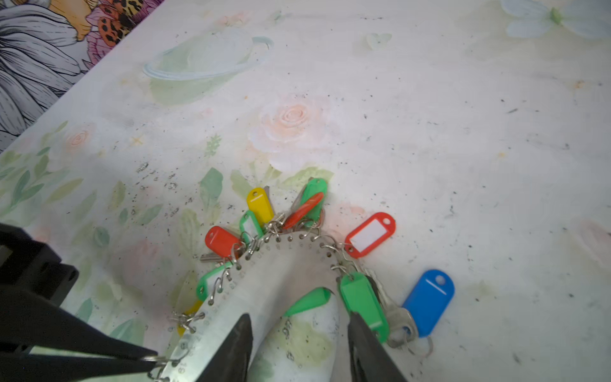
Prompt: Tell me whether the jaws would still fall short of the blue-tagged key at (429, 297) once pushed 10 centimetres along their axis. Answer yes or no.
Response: No.

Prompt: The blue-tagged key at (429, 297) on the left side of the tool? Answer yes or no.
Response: No.

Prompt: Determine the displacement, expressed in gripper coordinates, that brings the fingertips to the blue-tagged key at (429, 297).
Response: Right: 9.5 centimetres, down: 3.9 centimetres, forward: 4.6 centimetres.

